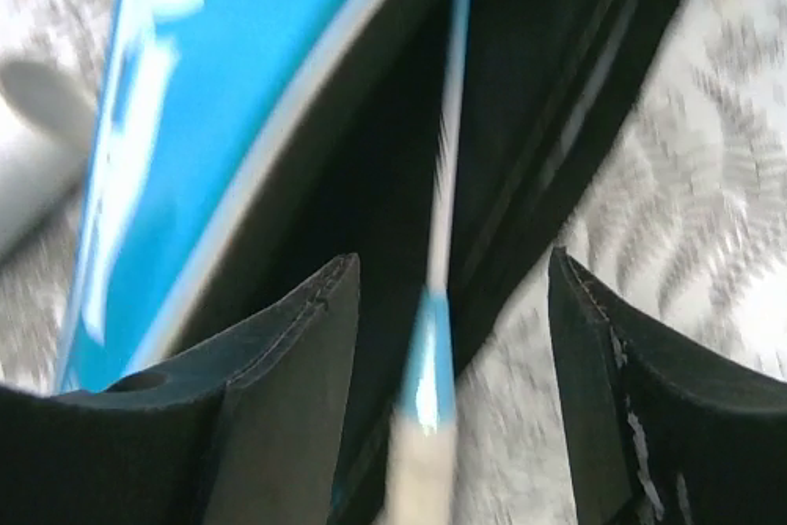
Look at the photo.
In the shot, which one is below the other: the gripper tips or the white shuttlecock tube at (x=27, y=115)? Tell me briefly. The gripper tips appear below the white shuttlecock tube at (x=27, y=115) in the shot.
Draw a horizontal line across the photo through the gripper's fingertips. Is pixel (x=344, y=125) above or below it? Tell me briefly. In the photo, pixel (x=344, y=125) is above the gripper's fingertips.
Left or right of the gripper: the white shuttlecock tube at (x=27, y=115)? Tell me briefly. Left, that's it.
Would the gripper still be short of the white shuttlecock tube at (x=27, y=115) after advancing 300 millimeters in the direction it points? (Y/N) N
